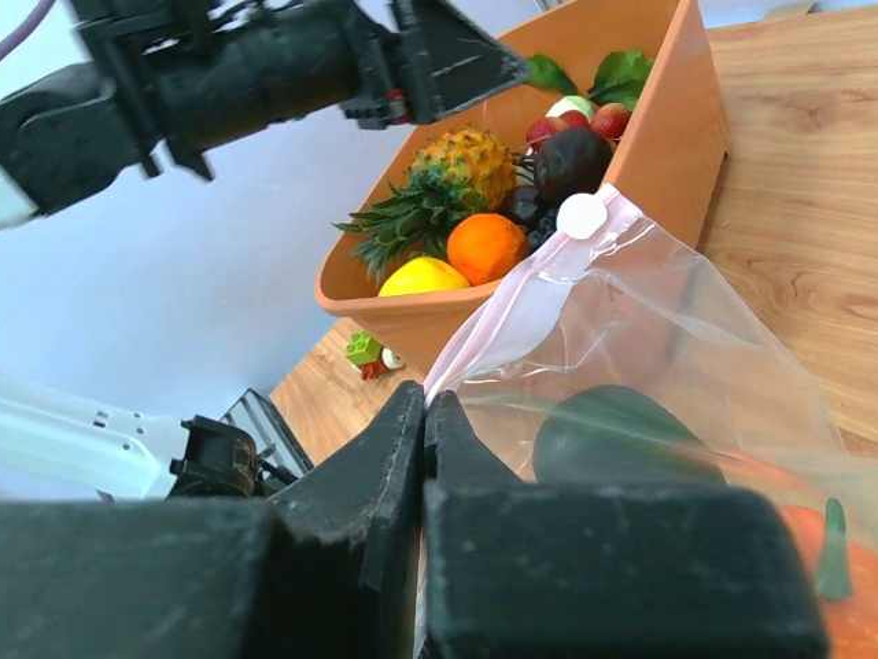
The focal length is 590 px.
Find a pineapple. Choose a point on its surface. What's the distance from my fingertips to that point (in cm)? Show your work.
Where the fingertips would meet: pixel (427, 397), depth ~ 14.9 cm
Pineapple: pixel (463, 177), depth ~ 51.4 cm
Ahead = object depth - fingertip depth = 51.4 - 14.9 = 36.5 cm
Right of the fingertips ~ 1.6 cm
Down from the fingertips ~ -14.7 cm
Distance = sqrt(ahead**2 + right**2 + down**2) = sqrt(36.5**2 + 1.6**2 + (-14.7)**2) = 39.4 cm
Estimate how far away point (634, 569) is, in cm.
3.1
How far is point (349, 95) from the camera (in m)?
0.338
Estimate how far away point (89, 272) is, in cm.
68.4
